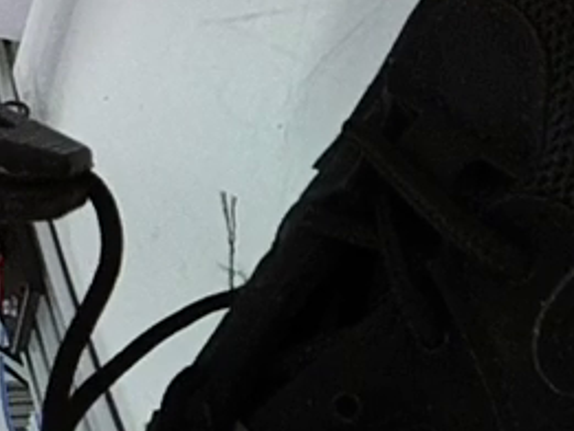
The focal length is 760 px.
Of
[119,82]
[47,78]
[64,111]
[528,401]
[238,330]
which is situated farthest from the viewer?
[47,78]

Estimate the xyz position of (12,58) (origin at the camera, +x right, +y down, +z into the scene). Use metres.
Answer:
(-0.245, -0.140, 0.638)

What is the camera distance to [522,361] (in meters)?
0.096

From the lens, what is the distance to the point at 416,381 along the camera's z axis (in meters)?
0.101

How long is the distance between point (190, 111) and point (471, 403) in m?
0.254

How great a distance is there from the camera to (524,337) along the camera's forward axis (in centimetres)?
9.5

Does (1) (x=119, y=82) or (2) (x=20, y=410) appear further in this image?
(2) (x=20, y=410)

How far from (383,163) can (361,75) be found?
0.133 metres

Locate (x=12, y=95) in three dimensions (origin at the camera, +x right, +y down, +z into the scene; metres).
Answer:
(-0.232, -0.102, 0.608)

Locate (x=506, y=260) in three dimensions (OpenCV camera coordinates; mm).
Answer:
(28, 6, 94)

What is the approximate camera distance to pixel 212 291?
11.95 inches

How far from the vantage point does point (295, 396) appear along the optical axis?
0.107 m

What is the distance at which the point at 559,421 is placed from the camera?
0.095 meters

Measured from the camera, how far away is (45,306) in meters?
0.459

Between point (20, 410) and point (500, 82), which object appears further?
point (20, 410)

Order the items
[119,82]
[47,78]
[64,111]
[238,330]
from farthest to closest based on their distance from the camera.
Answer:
[47,78], [64,111], [119,82], [238,330]

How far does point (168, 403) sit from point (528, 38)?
0.265 feet

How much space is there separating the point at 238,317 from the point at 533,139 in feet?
0.183

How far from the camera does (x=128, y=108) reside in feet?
1.296

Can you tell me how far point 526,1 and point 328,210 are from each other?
4.5 cm

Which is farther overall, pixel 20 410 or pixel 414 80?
pixel 20 410

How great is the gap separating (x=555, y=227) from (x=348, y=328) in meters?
0.033

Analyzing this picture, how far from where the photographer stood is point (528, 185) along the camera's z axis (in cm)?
9.5
